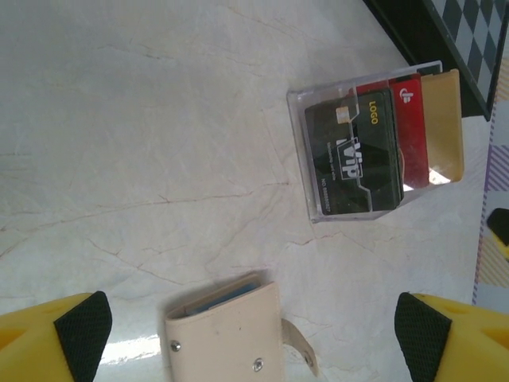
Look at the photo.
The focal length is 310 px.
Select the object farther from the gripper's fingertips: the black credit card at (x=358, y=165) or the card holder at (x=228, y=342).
black credit card

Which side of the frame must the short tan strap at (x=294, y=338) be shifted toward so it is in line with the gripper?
left

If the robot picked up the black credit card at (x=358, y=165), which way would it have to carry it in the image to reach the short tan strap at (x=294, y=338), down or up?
down

